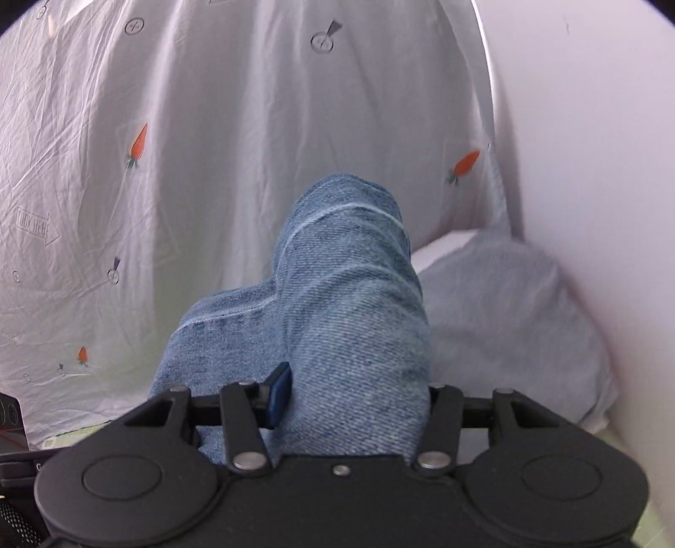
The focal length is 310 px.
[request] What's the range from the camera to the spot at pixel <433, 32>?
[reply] 277 mm
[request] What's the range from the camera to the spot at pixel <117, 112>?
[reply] 302 mm
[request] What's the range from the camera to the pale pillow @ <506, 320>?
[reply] 302 mm
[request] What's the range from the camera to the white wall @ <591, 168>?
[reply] 228 mm
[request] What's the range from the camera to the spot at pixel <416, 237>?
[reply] 469 mm
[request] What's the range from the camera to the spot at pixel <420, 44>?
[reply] 289 mm
